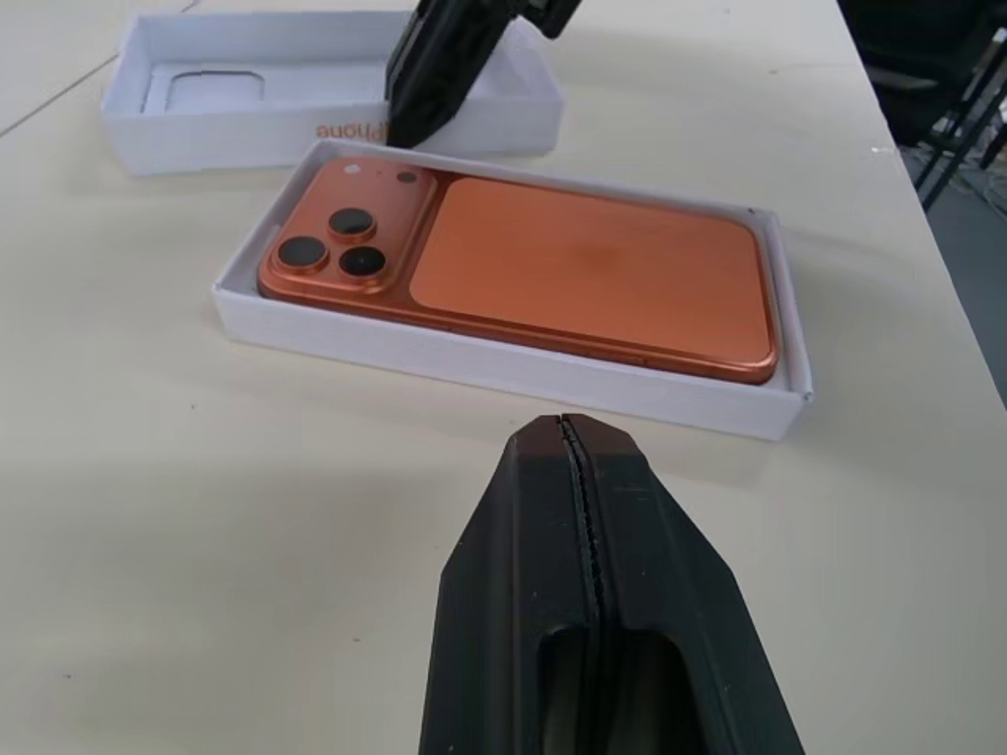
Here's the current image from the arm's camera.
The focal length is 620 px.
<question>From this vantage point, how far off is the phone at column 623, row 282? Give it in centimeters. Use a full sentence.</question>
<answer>The z-distance from the camera to the phone at column 623, row 282 is 19.0 cm.</answer>
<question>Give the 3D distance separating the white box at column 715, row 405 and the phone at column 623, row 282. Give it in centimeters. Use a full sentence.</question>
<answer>distance from the white box at column 715, row 405 to the phone at column 623, row 282 is roughly 4.6 cm</answer>
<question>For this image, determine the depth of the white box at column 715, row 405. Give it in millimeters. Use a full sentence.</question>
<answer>The white box at column 715, row 405 has a depth from the camera of 179 mm.</answer>
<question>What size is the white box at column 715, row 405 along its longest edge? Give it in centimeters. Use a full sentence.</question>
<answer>In real life, the white box at column 715, row 405 is about 17.2 cm long.</answer>
